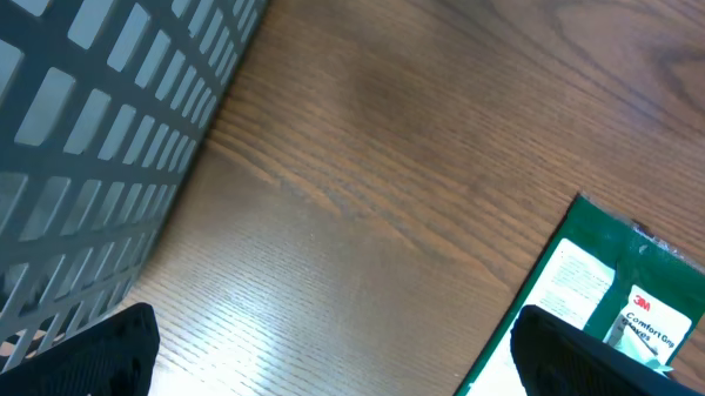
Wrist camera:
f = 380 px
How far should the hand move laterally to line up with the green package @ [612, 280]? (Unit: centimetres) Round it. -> To line the gripper up with the green package @ [612, 280], it needs to move 24 centimetres to the right.
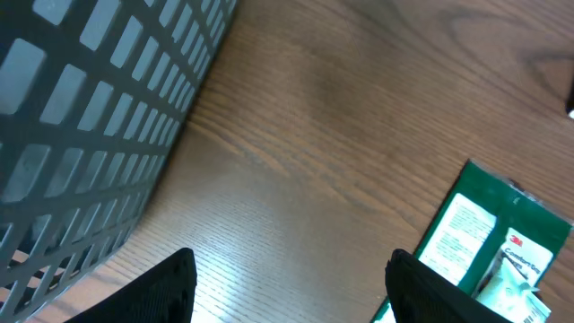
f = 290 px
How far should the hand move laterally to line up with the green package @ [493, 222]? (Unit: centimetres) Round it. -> To line the gripper up with the green package @ [493, 222], it needs to move 23 centimetres to the right.
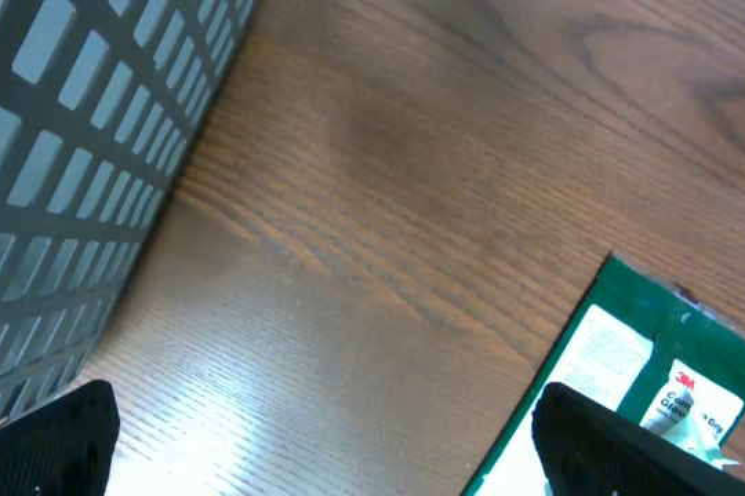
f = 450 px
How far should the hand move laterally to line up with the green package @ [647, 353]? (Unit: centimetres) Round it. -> To line the gripper up with the green package @ [647, 353], it needs to move 24 centimetres to the right.
